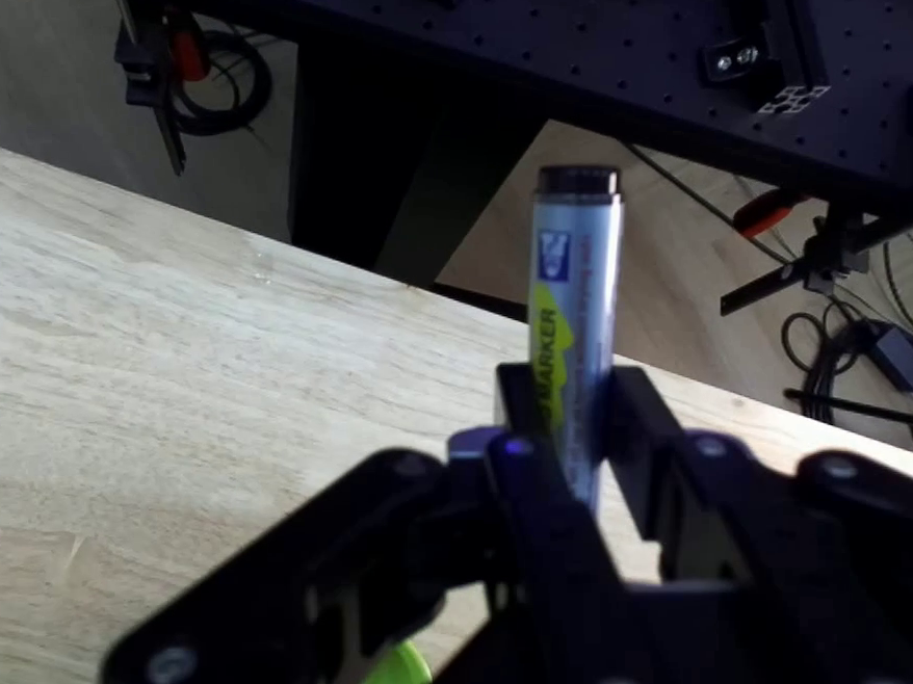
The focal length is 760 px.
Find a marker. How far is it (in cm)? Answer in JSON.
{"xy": [579, 200], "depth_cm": 15.6}
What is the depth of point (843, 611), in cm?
8.2
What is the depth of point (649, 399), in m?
0.150
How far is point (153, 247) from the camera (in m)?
0.443
